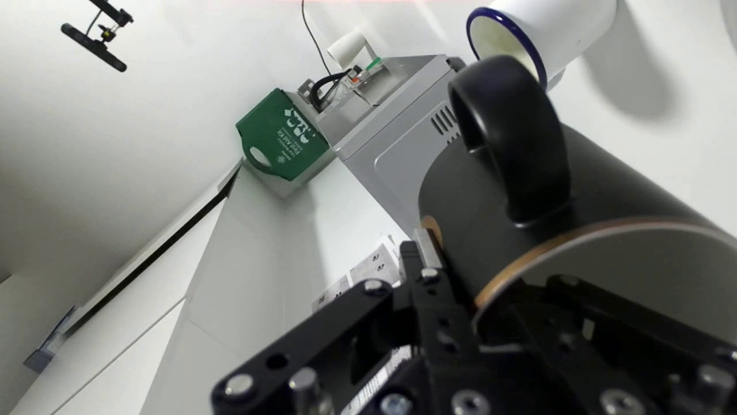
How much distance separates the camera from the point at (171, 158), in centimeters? 140.3 centimeters
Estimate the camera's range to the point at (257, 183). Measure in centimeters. 142.8 centimeters
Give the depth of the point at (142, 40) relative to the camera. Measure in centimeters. 128.0 centimeters
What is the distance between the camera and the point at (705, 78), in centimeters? 29.8 centimeters
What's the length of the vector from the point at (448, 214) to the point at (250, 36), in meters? 1.392 meters
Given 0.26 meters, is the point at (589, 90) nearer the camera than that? No
